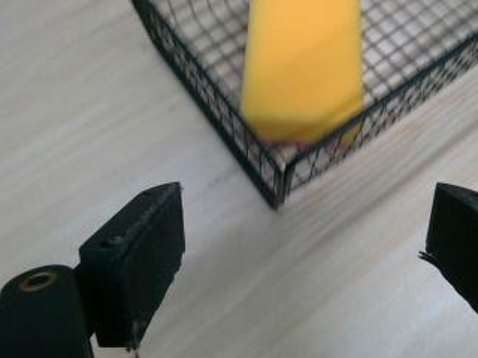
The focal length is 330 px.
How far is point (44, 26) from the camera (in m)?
0.23
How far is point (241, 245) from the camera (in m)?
0.19
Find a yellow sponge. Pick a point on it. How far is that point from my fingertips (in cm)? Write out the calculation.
Where the fingertips would meet: pixel (305, 200), depth ≈ 11.4 cm
Yellow sponge: pixel (302, 78), depth ≈ 18.2 cm
Ahead = object depth - fingertip depth = 18.2 - 11.4 = 6.8 cm
Right of the fingertips ≈ 0.4 cm
Down from the fingertips ≈ -6.4 cm
Distance = √(ahead² + right² + down²) = √(6.8² + 0.4² + (-6.4)²) = 9.3 cm
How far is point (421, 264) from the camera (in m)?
0.19
